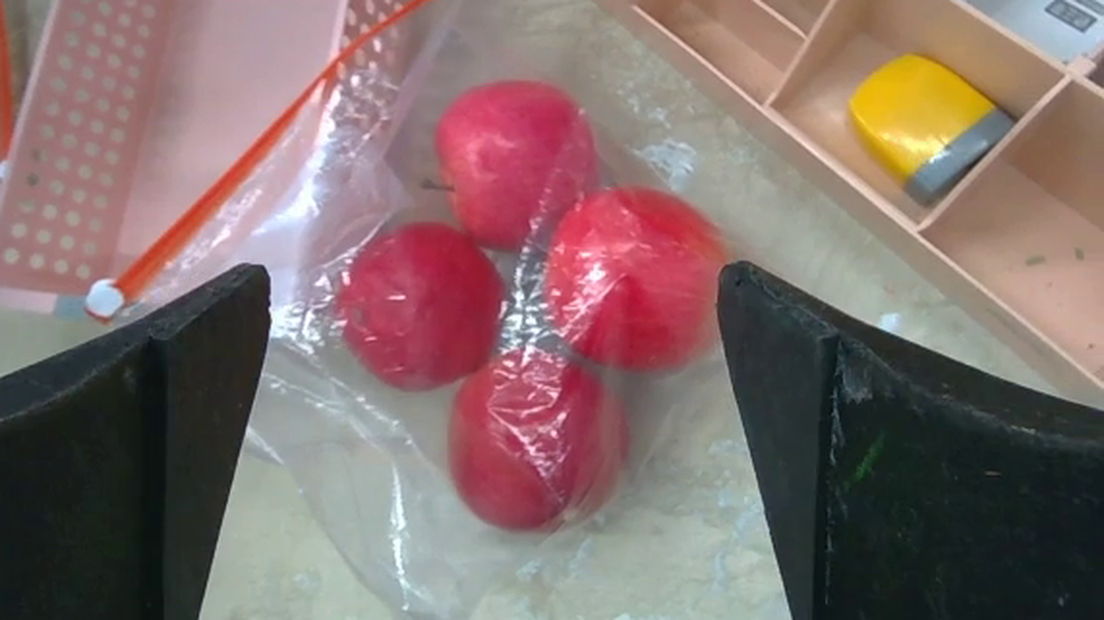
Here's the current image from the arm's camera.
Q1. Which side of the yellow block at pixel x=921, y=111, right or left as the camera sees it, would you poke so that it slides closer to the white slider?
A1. right

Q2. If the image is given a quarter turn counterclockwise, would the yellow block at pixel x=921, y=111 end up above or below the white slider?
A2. above

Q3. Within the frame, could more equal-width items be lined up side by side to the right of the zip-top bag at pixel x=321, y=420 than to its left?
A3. yes

